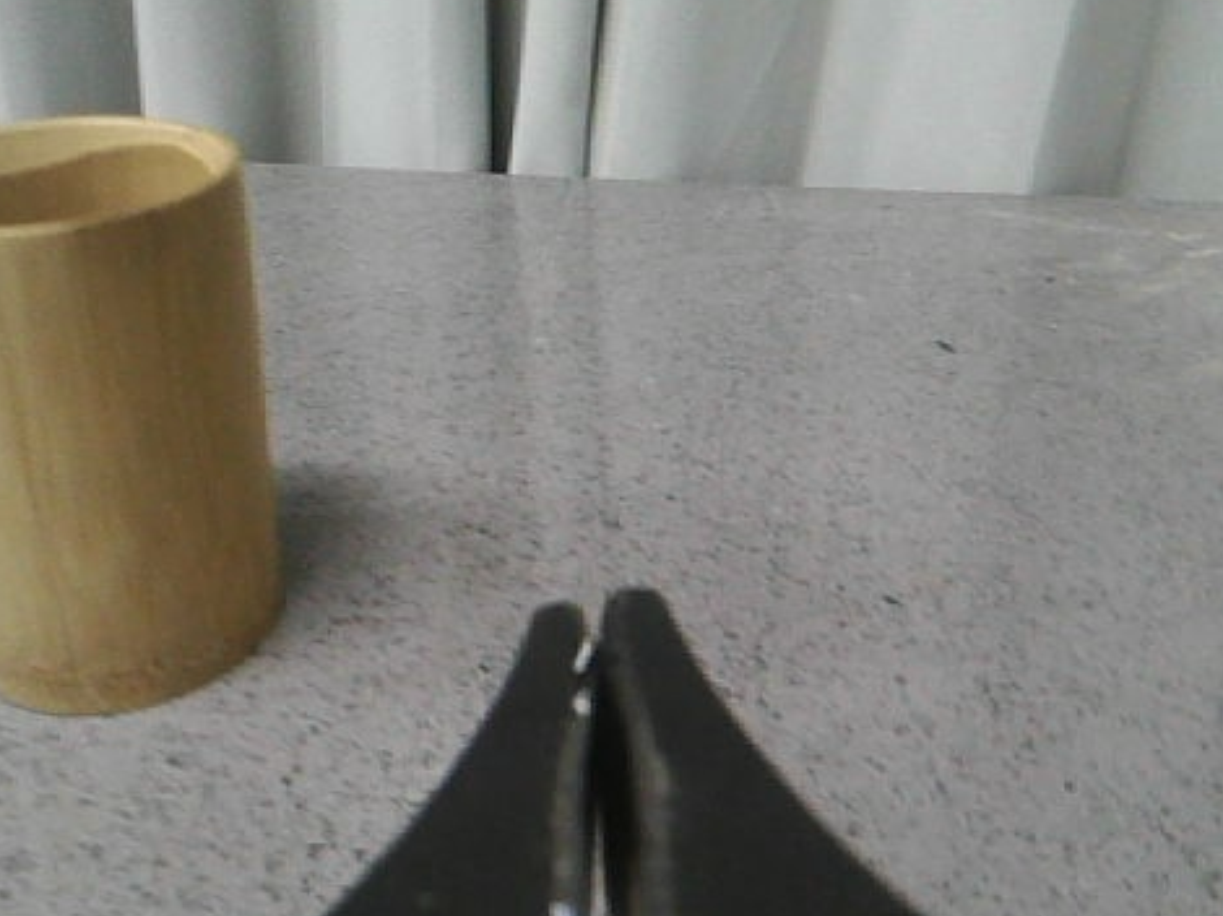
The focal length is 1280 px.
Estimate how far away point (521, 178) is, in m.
0.68
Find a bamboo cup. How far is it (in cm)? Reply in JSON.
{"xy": [63, 258], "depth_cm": 26.1}
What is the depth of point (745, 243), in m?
0.60
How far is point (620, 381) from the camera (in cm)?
47.9
